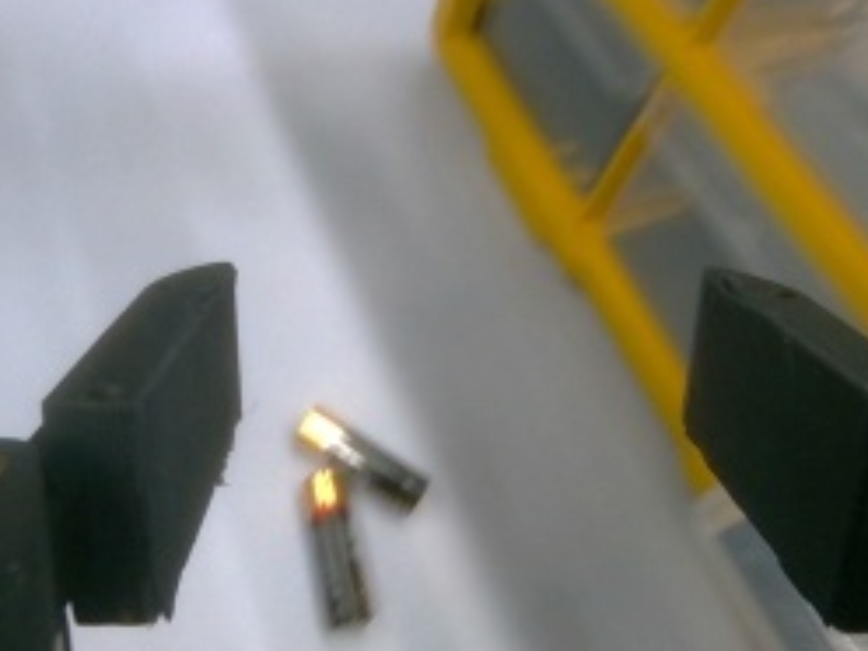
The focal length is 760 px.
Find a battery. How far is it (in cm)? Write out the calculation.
Location: (351, 449)
Edges: (306, 420), (420, 496)
Apparent size = sqrt((420 - 306)^2 + (496 - 420)^2) = 137 px
True size ≈ 4.7 cm
Distance = focal length * true size / apparent size = 760 * 4.7 / 137 = 26.1 cm
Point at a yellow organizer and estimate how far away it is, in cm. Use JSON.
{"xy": [747, 61], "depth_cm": 23.5}
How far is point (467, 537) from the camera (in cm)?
26.5
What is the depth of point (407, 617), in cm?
24.6
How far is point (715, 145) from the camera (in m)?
0.24
